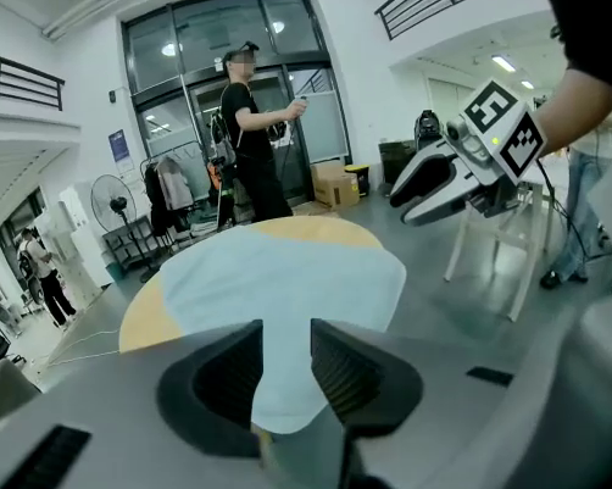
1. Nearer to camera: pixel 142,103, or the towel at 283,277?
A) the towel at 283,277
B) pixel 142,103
A) the towel at 283,277
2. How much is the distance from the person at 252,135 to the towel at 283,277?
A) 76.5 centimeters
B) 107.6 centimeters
B) 107.6 centimeters
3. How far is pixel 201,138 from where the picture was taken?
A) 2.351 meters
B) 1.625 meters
A) 2.351 meters
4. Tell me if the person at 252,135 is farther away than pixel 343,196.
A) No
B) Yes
A) No
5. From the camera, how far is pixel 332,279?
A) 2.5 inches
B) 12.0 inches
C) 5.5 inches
B) 12.0 inches
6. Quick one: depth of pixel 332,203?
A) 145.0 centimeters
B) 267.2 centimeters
B) 267.2 centimeters
